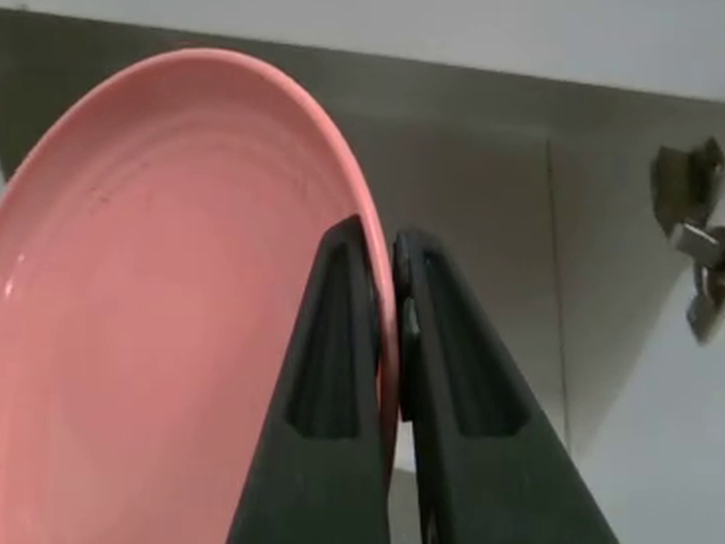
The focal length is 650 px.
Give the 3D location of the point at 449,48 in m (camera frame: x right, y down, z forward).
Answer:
(0.033, -0.086, 0.251)

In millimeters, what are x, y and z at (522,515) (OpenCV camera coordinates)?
(17, 26, 70)

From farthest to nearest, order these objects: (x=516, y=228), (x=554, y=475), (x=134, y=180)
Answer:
(x=516, y=228)
(x=134, y=180)
(x=554, y=475)

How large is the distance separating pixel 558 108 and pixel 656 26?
1.826 ft

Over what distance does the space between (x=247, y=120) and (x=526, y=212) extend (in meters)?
0.548

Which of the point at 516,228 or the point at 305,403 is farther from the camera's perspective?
the point at 516,228

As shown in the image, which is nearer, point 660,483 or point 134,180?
point 134,180

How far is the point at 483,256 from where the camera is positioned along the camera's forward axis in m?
0.613

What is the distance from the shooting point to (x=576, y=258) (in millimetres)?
581

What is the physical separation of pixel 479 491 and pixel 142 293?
0.414 feet

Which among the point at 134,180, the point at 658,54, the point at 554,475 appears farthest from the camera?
the point at 658,54

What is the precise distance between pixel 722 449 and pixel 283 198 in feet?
0.748

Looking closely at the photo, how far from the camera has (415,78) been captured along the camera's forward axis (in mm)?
774

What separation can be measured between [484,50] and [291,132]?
13.3cm

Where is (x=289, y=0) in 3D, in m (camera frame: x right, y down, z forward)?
(-0.028, -0.104, 0.249)

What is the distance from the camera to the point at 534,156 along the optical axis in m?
0.738

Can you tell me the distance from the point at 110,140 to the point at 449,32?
134mm

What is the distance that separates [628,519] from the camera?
35.6 cm

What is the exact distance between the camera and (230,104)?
0.155 metres

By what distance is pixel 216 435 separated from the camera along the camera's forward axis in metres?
0.153

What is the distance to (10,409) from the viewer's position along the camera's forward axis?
0.187 meters

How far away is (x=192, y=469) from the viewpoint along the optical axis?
15.5 centimetres

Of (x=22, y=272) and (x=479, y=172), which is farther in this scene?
(x=479, y=172)
